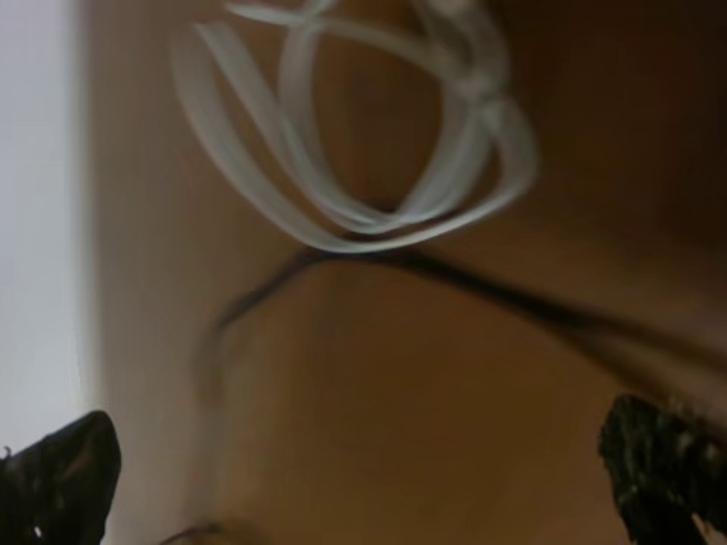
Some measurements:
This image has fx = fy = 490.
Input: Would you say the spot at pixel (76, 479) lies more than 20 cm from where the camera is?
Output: no
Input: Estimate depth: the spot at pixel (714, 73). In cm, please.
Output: about 11.3 cm
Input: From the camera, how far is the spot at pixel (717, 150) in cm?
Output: about 11.6 cm
